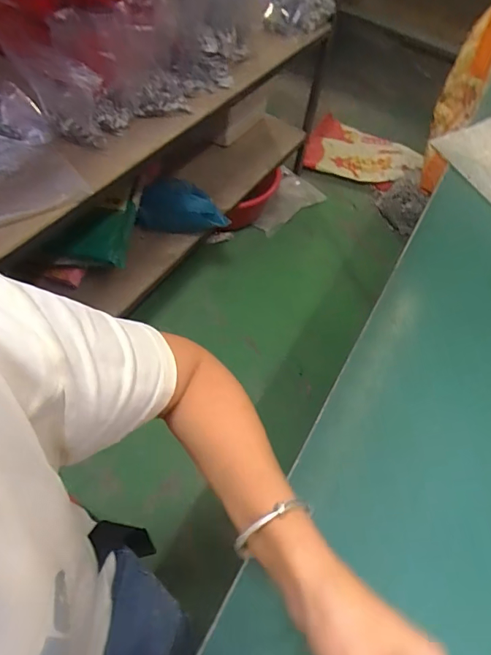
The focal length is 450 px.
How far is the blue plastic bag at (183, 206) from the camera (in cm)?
130.6
